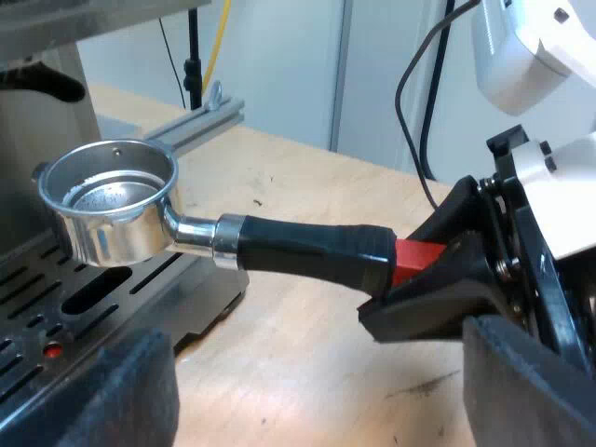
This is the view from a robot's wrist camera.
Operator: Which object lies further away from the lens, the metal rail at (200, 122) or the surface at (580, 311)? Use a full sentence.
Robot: Seen from the camera, of the metal rail at (200, 122) and the surface at (580, 311) the further one is the metal rail at (200, 122).
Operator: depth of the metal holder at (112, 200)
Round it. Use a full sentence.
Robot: In camera coordinates, the metal holder at (112, 200) has a depth of 28 cm.
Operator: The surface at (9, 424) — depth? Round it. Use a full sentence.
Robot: In this image, the depth of the surface at (9, 424) is roughly 29 cm.
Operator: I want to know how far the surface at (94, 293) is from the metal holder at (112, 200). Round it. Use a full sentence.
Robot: The vector from the surface at (94, 293) to the metal holder at (112, 200) has a length of 13 cm.
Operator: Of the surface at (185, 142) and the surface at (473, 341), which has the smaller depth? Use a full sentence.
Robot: Checking the surface at (185, 142) against the surface at (473, 341), the one with less depth is the surface at (473, 341).
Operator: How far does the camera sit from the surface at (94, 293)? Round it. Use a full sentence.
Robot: The distance between the camera and the surface at (94, 293) comes out to 38 cm.
